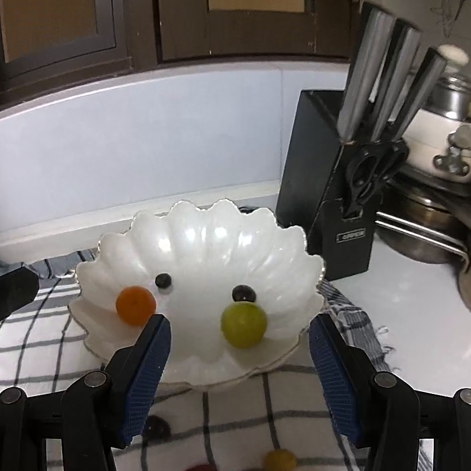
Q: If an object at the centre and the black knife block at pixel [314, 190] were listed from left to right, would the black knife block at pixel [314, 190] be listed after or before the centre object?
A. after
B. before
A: A. after
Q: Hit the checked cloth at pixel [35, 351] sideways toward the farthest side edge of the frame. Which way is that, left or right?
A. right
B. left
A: A. right
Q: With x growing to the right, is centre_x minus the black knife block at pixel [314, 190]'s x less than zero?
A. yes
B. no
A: A. yes
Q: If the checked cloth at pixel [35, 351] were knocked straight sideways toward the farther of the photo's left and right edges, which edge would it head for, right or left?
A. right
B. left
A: A. right
